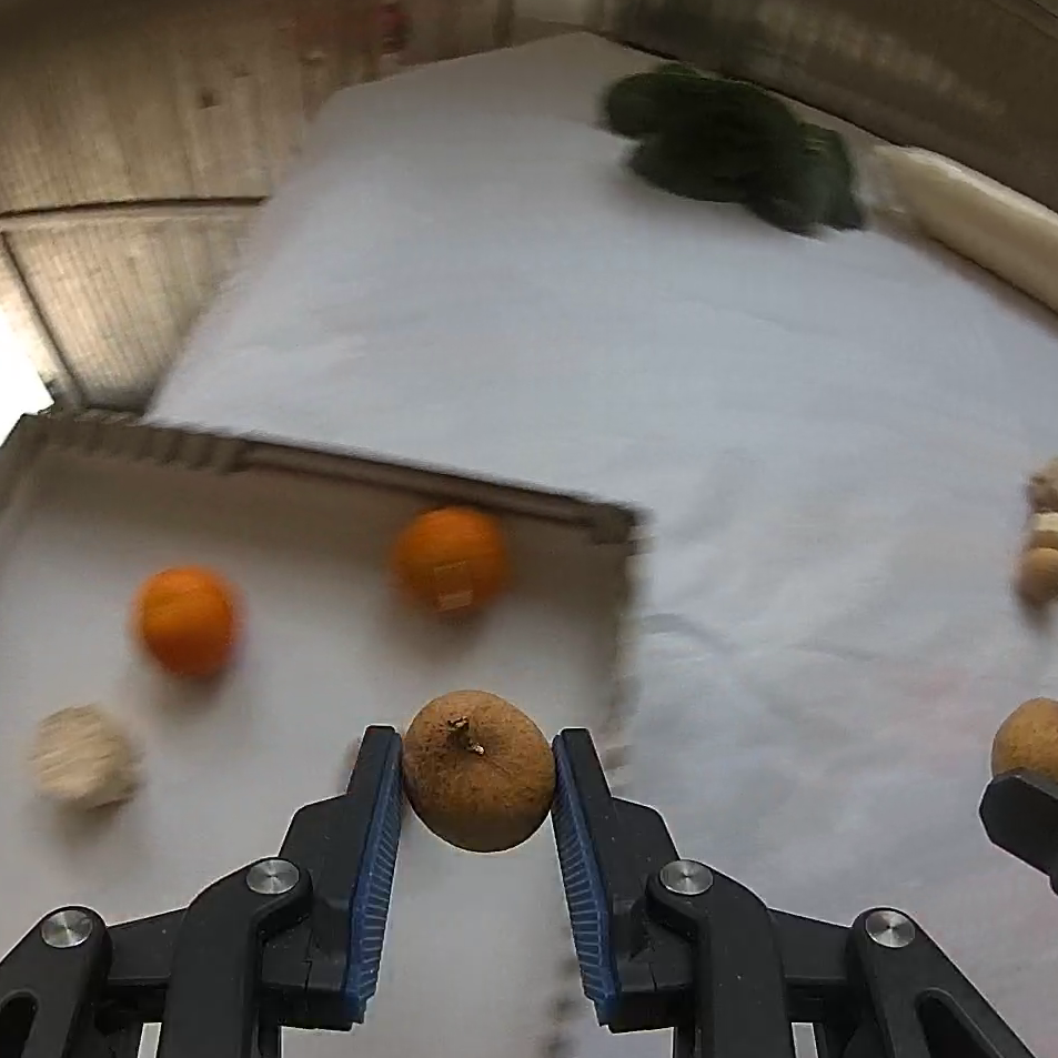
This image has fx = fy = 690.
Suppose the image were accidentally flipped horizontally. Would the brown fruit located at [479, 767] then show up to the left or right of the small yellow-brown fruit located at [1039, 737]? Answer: right
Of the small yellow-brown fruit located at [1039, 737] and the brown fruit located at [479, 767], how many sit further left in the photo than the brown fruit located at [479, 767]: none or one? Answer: none
